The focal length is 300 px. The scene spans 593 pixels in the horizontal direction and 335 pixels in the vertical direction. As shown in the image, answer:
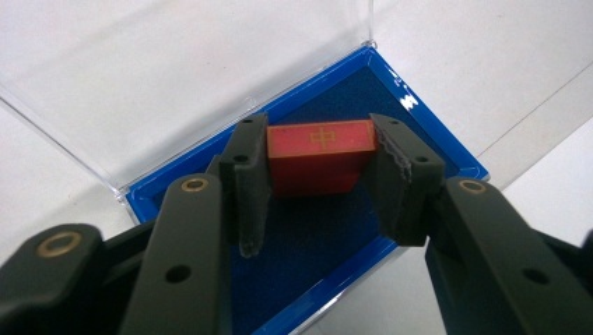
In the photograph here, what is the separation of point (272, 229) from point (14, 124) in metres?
0.139

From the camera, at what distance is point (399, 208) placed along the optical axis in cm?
8.4

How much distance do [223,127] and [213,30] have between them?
6.2cm

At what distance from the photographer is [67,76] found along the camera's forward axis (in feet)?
0.517

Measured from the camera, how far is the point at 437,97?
0.161 meters

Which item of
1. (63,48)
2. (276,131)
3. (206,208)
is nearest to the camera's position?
(206,208)

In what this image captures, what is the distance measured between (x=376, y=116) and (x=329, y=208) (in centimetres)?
4.3

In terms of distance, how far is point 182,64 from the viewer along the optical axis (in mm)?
162

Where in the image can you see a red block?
(318,158)

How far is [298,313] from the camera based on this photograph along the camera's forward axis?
0.113 m

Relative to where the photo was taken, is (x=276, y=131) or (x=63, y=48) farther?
(x=63, y=48)

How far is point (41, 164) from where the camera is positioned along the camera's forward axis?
5.60 inches

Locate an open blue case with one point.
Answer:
[427,140]

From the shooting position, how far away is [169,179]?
0.126 metres

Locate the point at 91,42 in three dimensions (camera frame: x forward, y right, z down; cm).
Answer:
(16.4, -11.2, -6.9)

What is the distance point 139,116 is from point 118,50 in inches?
1.70

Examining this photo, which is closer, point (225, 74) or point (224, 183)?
point (224, 183)

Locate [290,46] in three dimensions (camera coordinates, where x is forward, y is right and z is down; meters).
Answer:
(0.169, -0.004, -0.067)

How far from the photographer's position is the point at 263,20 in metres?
0.173
